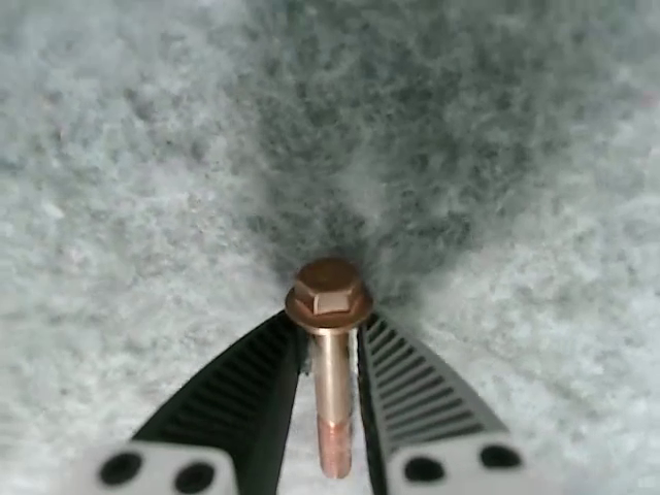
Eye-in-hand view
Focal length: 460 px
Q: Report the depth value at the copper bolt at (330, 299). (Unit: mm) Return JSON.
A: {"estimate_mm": 106}
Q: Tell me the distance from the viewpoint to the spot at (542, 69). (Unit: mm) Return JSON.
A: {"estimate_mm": 93}
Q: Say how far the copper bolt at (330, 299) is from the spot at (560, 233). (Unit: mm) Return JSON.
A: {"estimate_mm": 55}
